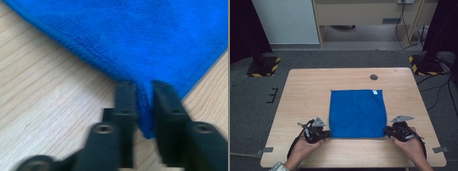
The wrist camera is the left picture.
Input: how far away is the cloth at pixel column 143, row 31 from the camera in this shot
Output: around 13.4 centimeters
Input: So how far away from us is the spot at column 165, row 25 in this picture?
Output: around 14.1 centimeters
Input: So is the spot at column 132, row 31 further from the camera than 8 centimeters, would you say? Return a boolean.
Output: true
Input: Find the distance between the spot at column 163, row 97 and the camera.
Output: around 8.4 centimeters
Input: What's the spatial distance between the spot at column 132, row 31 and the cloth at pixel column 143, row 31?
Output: around 0.7 centimeters
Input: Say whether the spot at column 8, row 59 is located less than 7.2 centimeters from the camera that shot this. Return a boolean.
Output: false
